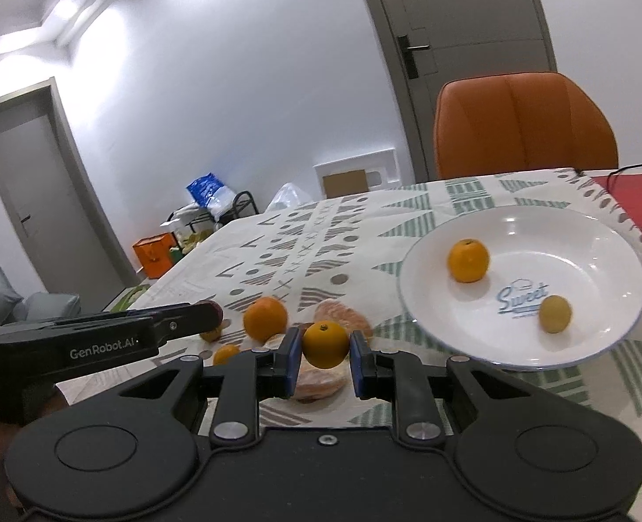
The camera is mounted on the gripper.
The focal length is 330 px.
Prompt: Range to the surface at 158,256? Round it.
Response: 238 cm

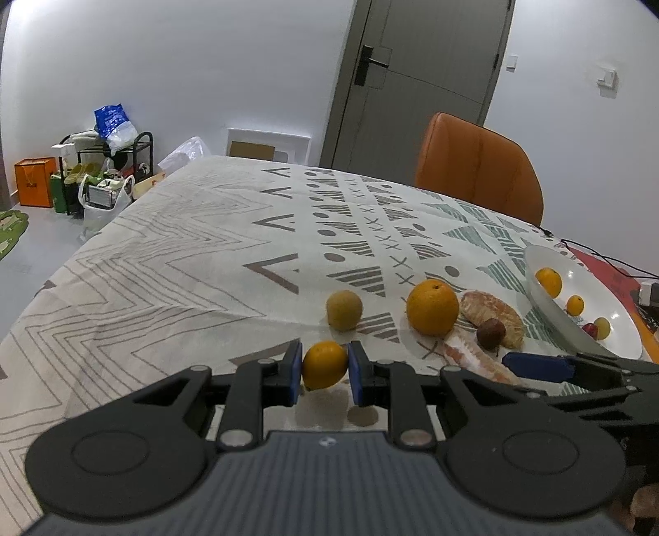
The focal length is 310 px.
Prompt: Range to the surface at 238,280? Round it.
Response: 22 cm

